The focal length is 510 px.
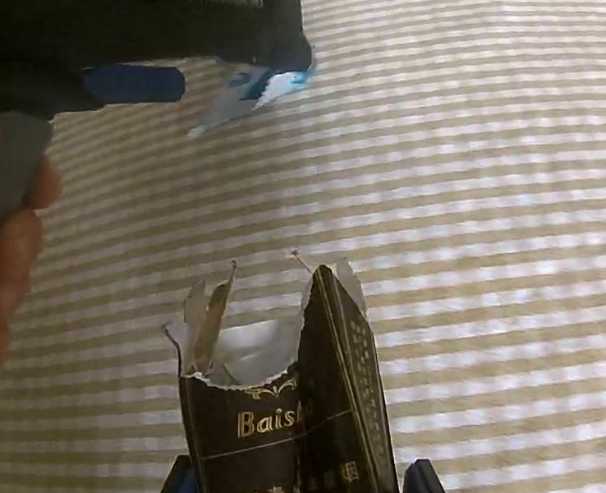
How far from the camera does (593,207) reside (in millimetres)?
178

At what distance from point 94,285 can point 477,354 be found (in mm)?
171

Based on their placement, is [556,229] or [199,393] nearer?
[199,393]

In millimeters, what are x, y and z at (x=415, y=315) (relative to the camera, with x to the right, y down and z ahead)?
(40, 24, 176)

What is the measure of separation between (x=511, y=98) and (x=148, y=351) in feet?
0.646

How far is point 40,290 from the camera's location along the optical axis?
0.233 meters

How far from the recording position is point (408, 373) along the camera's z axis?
166 mm

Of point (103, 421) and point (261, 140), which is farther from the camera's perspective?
point (261, 140)

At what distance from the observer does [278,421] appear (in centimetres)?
11.3

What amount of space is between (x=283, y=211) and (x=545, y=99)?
133mm

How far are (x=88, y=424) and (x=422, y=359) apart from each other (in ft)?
0.453

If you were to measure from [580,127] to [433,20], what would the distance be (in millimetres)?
105

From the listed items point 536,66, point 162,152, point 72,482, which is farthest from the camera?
point 162,152

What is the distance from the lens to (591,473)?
0.132 m

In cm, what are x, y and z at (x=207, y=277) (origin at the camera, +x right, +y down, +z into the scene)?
(-4.0, 1.2, 20.7)

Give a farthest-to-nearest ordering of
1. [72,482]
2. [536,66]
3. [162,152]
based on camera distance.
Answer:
[162,152]
[536,66]
[72,482]

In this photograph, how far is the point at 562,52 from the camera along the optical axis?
0.225 meters

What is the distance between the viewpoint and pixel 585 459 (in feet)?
0.442

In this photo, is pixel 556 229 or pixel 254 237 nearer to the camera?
pixel 556 229

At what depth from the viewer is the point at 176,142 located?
0.839 feet

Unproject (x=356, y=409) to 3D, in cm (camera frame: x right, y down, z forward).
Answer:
(1.2, 3.5, 10.6)

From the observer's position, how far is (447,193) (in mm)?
198

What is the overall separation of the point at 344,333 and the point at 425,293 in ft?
0.242
